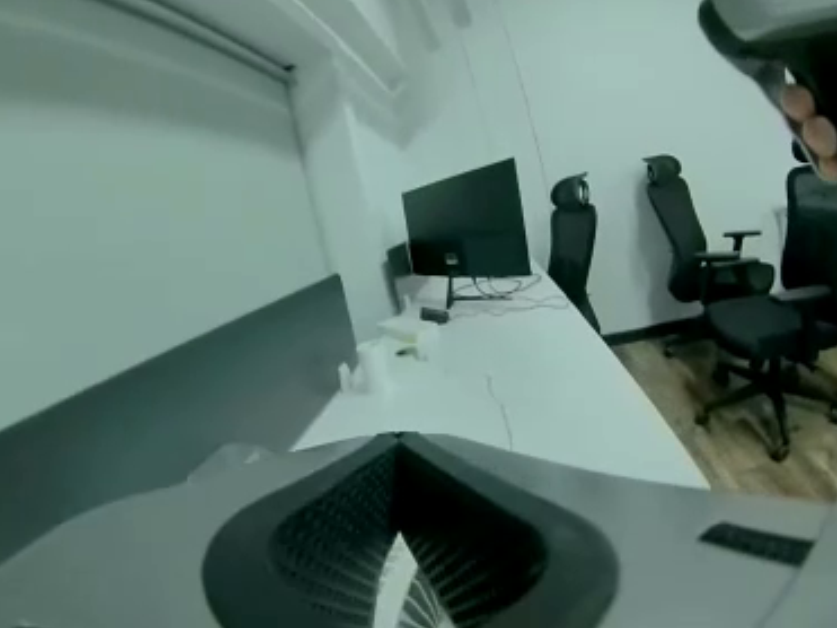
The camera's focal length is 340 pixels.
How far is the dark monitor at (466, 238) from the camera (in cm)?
116.7
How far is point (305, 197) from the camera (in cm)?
121.0
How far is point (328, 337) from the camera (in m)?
0.713
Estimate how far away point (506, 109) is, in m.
1.950
